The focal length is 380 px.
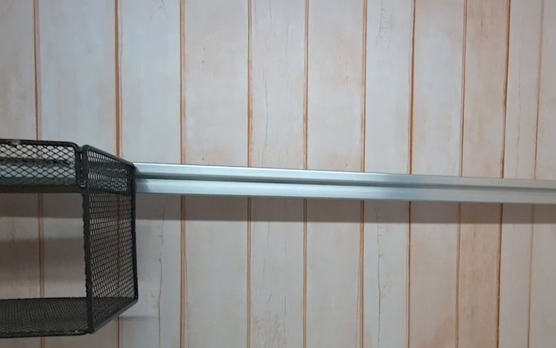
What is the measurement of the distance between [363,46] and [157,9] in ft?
0.768

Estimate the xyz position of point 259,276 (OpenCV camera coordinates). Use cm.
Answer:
(-1.9, 11.6, 45.3)

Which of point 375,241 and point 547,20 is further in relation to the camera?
point 547,20

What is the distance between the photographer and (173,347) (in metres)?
0.444

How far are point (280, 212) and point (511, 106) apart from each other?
13.35 inches

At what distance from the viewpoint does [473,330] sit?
448 mm

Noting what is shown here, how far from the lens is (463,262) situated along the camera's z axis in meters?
0.457

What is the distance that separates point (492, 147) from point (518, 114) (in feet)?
0.193

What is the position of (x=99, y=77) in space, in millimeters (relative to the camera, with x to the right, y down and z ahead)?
(-182, -92, 469)

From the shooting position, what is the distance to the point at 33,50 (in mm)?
469

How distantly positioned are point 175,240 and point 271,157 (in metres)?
0.140

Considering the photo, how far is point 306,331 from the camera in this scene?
0.446m

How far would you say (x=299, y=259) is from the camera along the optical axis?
1.493ft

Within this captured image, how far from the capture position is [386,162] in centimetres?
46.6

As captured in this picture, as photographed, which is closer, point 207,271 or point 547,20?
point 207,271

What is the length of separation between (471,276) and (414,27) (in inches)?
12.33

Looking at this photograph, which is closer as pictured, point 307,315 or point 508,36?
point 307,315

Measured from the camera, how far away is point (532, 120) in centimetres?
47.5

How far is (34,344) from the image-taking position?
443mm

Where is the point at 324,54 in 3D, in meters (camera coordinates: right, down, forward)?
(0.062, -0.132, 0.477)

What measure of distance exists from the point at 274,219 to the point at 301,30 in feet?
0.702
